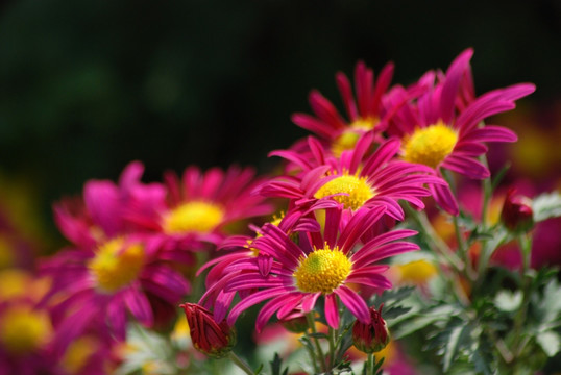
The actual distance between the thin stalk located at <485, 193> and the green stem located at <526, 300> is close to 0.031 m.
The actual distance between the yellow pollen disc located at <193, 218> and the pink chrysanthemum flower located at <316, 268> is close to 0.090 m.
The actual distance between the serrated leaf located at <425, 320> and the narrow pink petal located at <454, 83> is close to 0.065 m.
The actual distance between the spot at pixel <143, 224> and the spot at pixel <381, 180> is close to 0.084 m.
